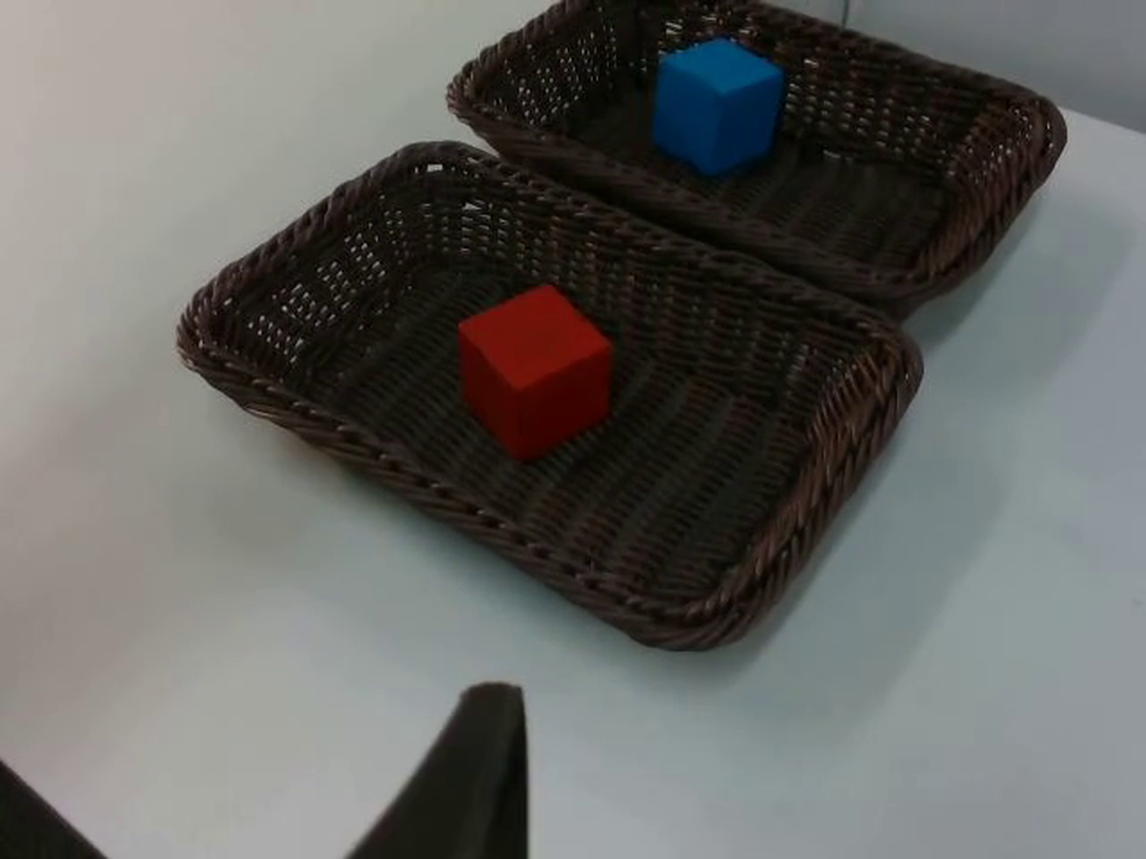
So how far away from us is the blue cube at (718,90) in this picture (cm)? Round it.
58 cm, roughly.

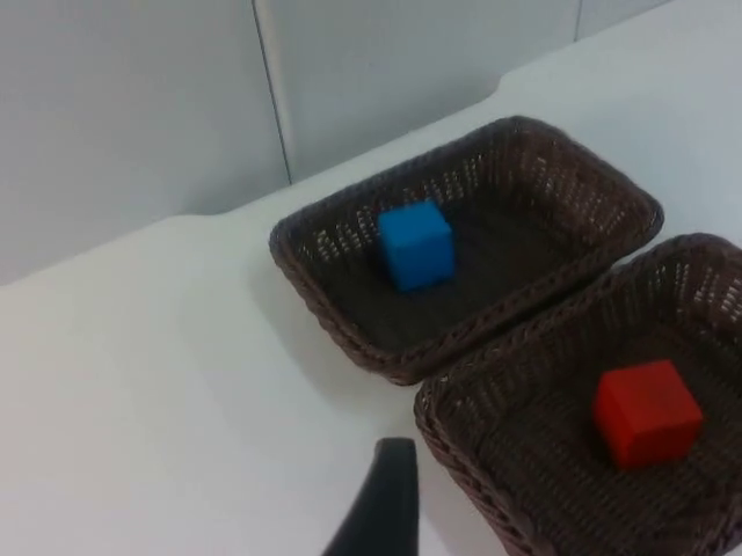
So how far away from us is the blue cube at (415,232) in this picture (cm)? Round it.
58 cm, roughly.

